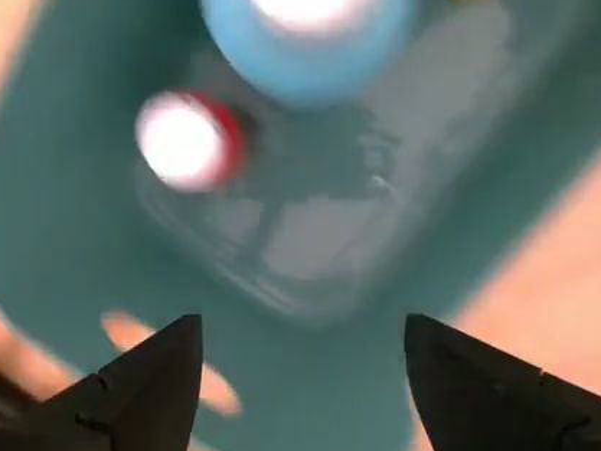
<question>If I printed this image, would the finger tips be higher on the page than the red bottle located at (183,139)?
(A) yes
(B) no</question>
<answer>B</answer>
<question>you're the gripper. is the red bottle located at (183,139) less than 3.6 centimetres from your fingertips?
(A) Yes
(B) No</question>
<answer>B</answer>
